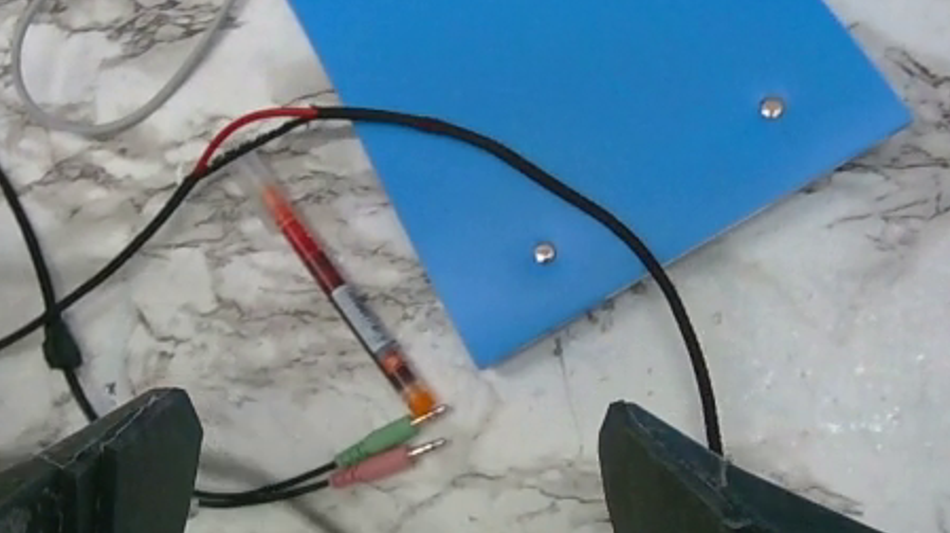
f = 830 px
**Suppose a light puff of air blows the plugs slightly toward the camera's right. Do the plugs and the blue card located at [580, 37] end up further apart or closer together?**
Closer together.

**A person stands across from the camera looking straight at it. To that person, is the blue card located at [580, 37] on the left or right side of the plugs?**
Left.

